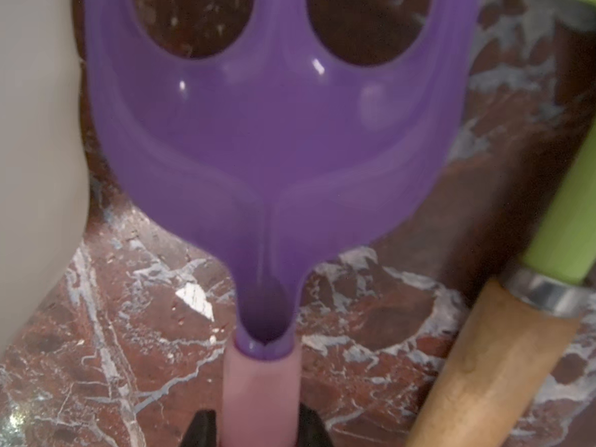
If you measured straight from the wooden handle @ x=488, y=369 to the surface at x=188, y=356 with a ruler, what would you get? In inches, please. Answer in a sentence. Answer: I get 4.0 in.
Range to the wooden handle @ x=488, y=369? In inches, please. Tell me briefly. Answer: Somewhere near 4.2 in.
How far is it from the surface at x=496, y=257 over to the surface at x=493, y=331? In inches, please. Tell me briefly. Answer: Roughly 0.9 in in a straight line.
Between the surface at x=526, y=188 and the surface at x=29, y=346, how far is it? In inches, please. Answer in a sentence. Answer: I get 7.2 in.
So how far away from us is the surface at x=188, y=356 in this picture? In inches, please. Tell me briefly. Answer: Close to 5.0 in.
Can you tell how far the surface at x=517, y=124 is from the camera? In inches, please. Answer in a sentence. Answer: I'd estimate 3.9 in.
